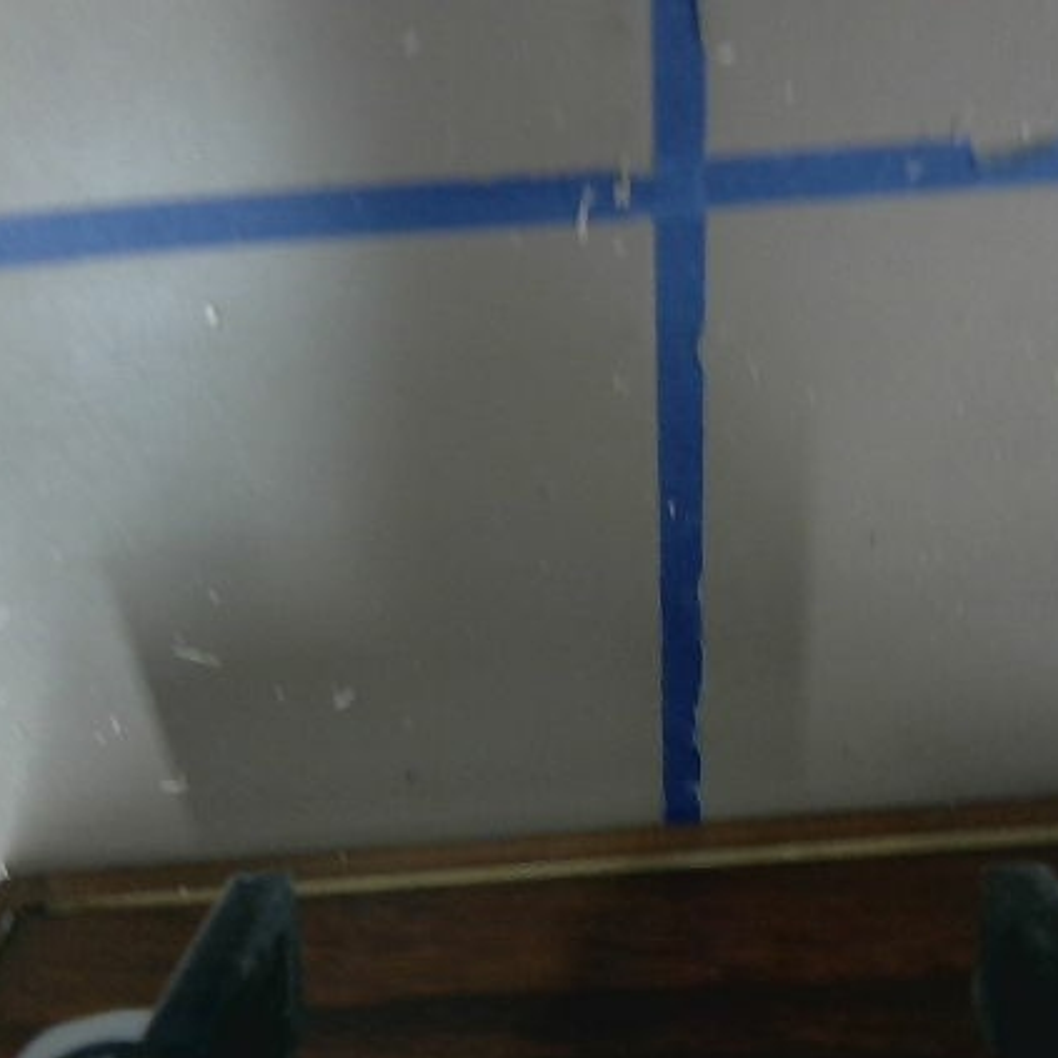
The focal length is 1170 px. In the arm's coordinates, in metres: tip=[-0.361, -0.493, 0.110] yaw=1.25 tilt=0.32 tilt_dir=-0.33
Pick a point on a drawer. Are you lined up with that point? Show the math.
Drawer: at (681, 989)
Going straight down, the gripper lands at: (612, 510)
Error right in the picture ≈ 0.014 m
Error up in the picture ≈ -0.091 m
Picture right, in the arm's axes = (cos(yaw), sin(yaw)) = (cos(1.25), sin(1.25)) = (0.315, 0.949)
Picture up, in the arm's axes = (-sin(yaw), cos(yaw)) = (-0.949, 0.315)
Move = error right * picture right + error up * picture up = 0.014 * (0.315, 0.949) + (-0.091) * (-0.949, 0.315) = (0.091, -0.015) m
Goal = tip + move = (-0.361, -0.493) + (0.091, -0.015) = (-0.270, -0.508) m
Length of the move = sqrt(0.091^2 + (-0.015)^2) = 0.092 m
Lined up (within 0.02 m)? 0.092 >= 0.02, so no
